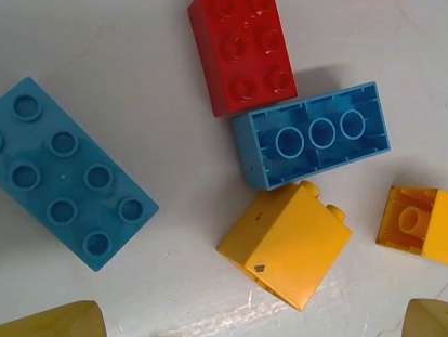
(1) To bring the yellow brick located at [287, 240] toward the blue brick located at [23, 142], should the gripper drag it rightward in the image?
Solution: no
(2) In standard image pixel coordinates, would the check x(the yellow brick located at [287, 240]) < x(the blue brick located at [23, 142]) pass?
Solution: no
